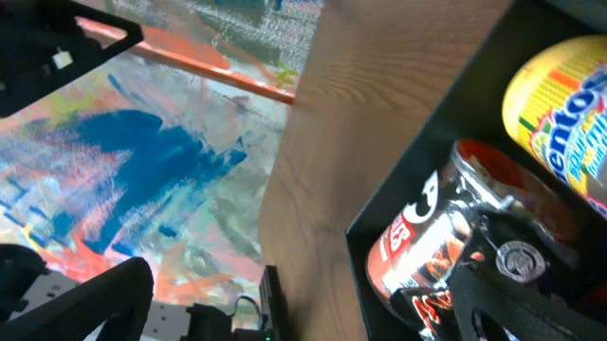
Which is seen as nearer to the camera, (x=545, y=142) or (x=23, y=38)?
(x=545, y=142)

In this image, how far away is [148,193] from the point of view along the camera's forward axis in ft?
3.161

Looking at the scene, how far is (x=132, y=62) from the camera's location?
2.774ft

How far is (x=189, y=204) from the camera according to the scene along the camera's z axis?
3.267 feet

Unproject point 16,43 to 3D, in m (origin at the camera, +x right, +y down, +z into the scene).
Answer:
(-0.169, -0.075, 0.182)

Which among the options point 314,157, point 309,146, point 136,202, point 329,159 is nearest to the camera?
point 329,159

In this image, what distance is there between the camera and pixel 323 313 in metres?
0.406

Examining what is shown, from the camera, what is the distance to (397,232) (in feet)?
0.595

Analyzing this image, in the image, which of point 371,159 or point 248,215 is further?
point 248,215

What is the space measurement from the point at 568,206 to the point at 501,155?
0.114 feet

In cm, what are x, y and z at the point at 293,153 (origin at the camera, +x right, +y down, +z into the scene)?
(-1.7, -3.7, 75.4)

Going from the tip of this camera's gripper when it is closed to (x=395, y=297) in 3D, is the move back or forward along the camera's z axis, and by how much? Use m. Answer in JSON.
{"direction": "forward", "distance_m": 0.060}

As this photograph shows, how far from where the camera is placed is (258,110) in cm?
94.2

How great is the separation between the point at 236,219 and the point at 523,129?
0.978 metres

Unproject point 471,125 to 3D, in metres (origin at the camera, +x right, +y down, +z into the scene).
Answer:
(0.093, -0.024, 0.166)

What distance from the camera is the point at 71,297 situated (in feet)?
0.218

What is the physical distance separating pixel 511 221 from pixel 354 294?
0.257 metres

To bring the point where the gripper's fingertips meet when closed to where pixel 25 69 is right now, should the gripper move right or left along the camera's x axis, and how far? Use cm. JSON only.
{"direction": "left", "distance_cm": 17.4}

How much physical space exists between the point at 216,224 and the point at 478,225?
0.987 m

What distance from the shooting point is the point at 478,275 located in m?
0.082

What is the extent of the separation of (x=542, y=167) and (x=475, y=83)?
0.051 meters

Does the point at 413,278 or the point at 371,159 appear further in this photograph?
the point at 371,159

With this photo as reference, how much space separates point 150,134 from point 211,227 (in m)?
0.359

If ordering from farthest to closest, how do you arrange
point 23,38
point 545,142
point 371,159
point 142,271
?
point 371,159 > point 23,38 > point 545,142 > point 142,271

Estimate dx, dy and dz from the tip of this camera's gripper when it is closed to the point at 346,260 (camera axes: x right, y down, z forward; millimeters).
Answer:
(58, 80, 289)

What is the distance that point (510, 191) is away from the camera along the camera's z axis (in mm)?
131

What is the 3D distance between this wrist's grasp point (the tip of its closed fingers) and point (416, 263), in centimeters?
9.4
